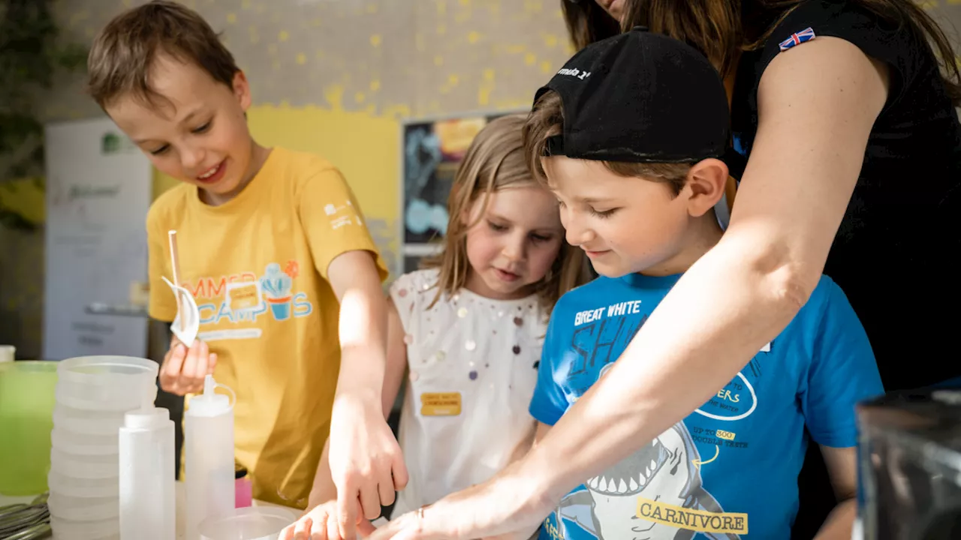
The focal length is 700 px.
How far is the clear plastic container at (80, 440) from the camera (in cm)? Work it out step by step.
Edges: (51, 439), (118, 447)
Actual size: about 8.9 cm
Size in pixels = sqrt((118 - 51)^2 + (447 - 439)^2) = 67 px
Depth = focal length * actual size / size in pixels = 700 * 8.9 / 67 = 93.0 cm
